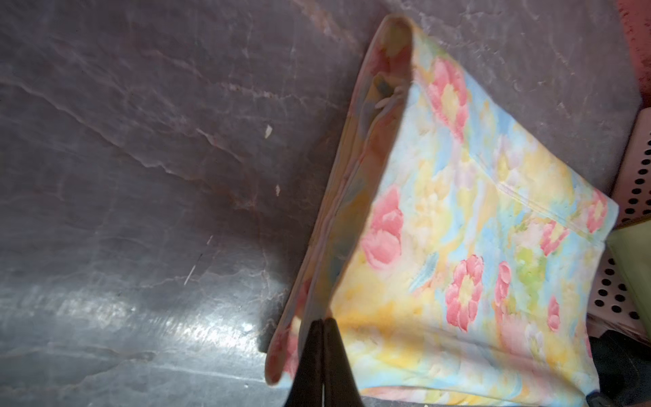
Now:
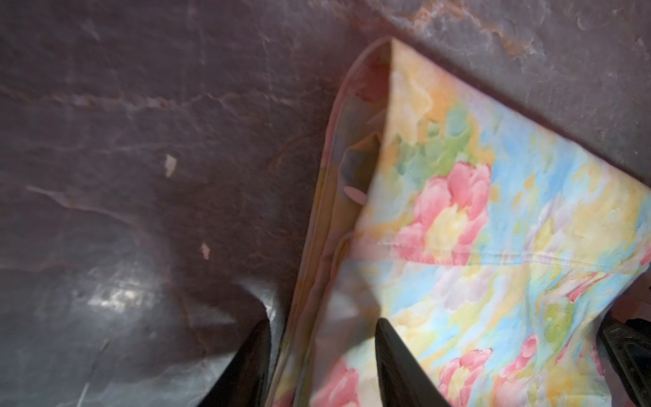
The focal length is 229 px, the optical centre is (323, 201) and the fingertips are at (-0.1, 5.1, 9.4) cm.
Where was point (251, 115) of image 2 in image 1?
[315, 110]
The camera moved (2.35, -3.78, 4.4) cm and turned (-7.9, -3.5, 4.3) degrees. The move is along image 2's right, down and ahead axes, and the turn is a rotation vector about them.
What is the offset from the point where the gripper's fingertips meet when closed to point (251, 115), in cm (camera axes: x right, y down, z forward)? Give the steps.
In image 1: (315, 110)
Lens distortion: small
Corrected for the turn = (315, 110) rotated by (7.9, 3.5, -4.3) degrees = (320, 72)
Parallax in x = 320 - 251 = 69 px
Pixels from centre = 320 - 323 = -3 px
Depth = (focal length * move right - pixels from centre * move ahead) / parallax = (229 * 2.35 - (-3) * 4.4) / 69 = (538.15 - (-13.2)) / 69 = 551.35 / 69 = 8.0 cm
Right of the camera ~ -2.5 cm
Down from the camera ~ -2.8 cm
Offset = (right, down, depth) - fingertips = (-2.5, -2.8, 8.0) - (-0.1, 5.1, 9.4) = (-2.4, -7.9, -1.4) cm
If I closed now, would that point be between the fingertips? no
